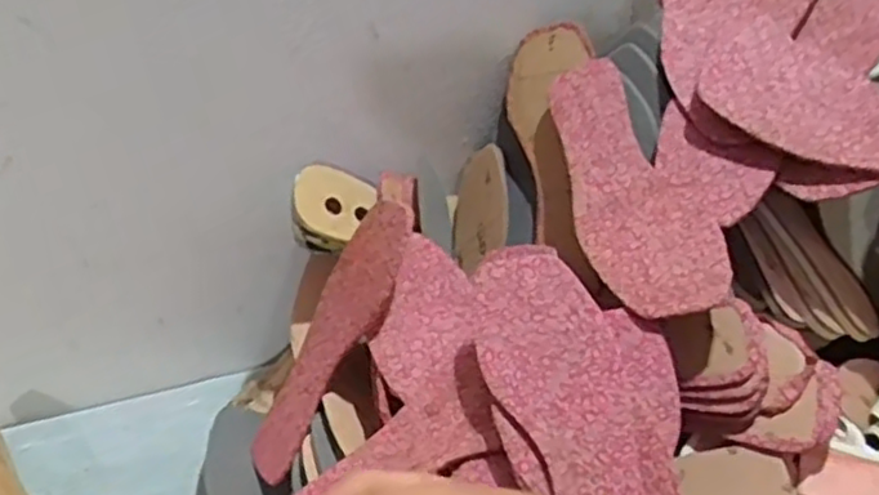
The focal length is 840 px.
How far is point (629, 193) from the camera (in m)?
0.591
